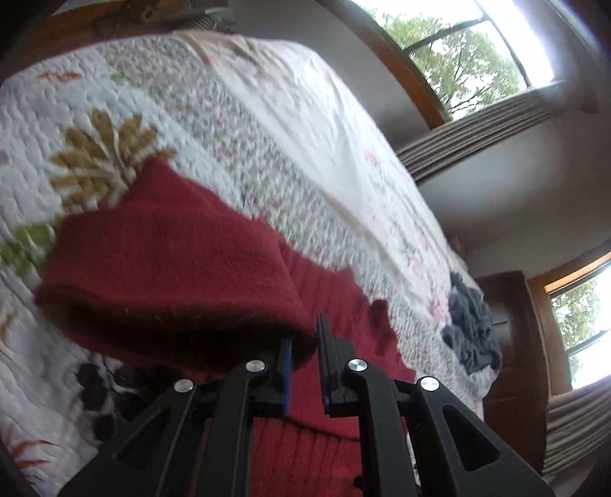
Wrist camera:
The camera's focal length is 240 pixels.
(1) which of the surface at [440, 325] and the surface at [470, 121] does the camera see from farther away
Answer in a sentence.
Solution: The surface at [470, 121] is further.
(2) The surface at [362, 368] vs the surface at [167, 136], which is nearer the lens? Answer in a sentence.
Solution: The surface at [362, 368] is closer.
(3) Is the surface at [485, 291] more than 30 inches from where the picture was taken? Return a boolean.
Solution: True
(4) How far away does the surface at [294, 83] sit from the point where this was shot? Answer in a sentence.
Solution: The depth is 21.8 inches.
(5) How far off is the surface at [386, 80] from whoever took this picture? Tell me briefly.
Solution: 47.9 inches.
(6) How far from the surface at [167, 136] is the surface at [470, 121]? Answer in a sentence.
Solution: I'd say 71.9 inches.
